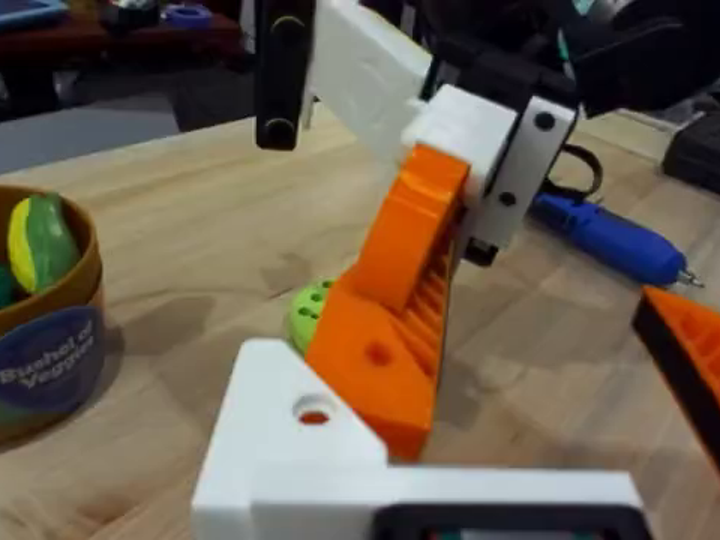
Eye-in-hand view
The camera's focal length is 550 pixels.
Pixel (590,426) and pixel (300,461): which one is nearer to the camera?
The nearer one is pixel (300,461).
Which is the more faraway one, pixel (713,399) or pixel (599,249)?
Pixel (599,249) is the farther one.
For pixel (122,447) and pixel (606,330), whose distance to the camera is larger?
Pixel (606,330) is deeper.
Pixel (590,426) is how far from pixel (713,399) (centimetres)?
Close to 25.1 centimetres.
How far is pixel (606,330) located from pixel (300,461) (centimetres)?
Looks like 40.6 centimetres.
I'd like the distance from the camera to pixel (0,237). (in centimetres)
Close to 33.2 centimetres.
